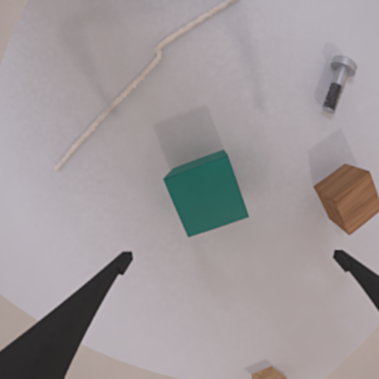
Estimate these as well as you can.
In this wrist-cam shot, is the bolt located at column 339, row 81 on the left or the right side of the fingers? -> right
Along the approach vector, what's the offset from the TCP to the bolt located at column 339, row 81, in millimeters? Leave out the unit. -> 73
